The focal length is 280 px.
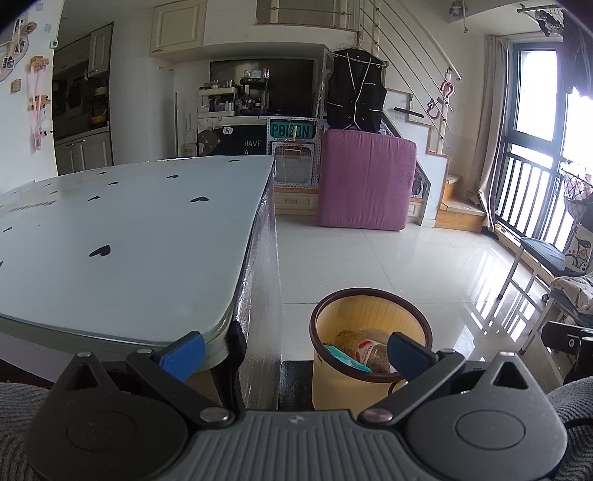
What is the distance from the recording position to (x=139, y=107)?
1785 mm

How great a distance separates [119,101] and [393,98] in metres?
2.328

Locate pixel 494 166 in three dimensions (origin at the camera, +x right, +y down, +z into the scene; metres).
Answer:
(2.035, -1.046, 2.129)

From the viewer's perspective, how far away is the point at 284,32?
1.496 m

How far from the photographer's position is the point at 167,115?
2.117 metres

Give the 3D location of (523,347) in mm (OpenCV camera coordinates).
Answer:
(1201, 418, 1034)

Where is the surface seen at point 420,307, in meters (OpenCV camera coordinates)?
(0.676, 0.210, 1.368)

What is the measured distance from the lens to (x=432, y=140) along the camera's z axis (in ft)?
6.458

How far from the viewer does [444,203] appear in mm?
2288

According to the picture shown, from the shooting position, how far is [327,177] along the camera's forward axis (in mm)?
1948

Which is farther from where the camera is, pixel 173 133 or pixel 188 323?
pixel 173 133

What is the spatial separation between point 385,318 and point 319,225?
166.8cm

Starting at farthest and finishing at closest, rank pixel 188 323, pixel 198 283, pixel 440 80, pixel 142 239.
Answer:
pixel 440 80, pixel 142 239, pixel 198 283, pixel 188 323

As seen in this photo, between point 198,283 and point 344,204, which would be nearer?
point 198,283

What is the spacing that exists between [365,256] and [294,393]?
4.294 feet

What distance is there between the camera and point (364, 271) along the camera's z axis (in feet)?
5.426

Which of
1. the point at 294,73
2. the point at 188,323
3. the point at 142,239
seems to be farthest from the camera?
the point at 294,73

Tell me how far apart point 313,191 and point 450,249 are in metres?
1.235

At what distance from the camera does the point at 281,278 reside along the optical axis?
5.075ft

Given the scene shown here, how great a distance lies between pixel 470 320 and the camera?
50.39 inches

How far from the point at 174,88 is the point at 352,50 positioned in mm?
1695

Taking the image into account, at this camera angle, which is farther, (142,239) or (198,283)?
(142,239)

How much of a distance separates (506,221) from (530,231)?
0.345 metres
